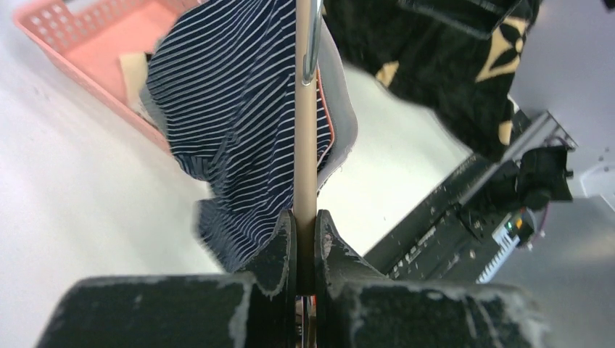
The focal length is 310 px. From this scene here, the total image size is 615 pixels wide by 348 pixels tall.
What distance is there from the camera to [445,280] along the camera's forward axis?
0.502 m

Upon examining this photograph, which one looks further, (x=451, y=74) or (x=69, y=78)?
(x=451, y=74)

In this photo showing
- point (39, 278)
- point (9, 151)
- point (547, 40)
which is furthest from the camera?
point (547, 40)

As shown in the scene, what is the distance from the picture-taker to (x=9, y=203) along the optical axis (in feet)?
1.221

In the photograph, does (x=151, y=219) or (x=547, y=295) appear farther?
(x=547, y=295)

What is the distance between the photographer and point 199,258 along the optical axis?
0.412m

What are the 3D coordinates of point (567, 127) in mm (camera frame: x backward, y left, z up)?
(-720, -592, 109)

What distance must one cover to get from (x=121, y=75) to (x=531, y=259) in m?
0.758

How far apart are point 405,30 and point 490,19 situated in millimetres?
295

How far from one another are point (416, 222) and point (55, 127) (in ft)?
1.808

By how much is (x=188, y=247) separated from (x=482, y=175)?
54.1 centimetres

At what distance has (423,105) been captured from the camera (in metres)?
0.603

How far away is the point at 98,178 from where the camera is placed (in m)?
0.409

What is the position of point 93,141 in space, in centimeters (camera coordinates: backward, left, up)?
(-42.2, 29.8, 4.5)

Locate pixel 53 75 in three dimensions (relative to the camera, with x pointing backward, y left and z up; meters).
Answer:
(-0.435, 0.364, 0.139)

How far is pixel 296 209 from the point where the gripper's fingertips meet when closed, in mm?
19

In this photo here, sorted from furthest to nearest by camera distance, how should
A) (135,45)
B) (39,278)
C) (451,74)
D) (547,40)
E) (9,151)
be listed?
(547,40) → (451,74) → (135,45) → (9,151) → (39,278)

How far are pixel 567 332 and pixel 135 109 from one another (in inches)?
31.22

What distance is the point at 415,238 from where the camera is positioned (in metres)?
0.519

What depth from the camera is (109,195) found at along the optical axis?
0.406 meters

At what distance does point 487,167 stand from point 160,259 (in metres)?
0.596

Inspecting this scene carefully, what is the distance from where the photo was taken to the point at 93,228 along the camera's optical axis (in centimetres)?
38.8

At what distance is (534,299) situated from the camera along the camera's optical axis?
54.4 centimetres

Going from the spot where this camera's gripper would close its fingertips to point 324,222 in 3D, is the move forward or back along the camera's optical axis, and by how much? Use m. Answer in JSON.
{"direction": "back", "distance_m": 0.032}

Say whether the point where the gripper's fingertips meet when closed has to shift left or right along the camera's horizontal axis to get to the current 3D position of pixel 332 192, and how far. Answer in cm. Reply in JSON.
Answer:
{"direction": "right", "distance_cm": 3.4}

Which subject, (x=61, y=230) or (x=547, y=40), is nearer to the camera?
(x=61, y=230)

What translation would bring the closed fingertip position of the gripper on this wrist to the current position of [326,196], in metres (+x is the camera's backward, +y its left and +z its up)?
(-0.346, -0.024, -0.016)
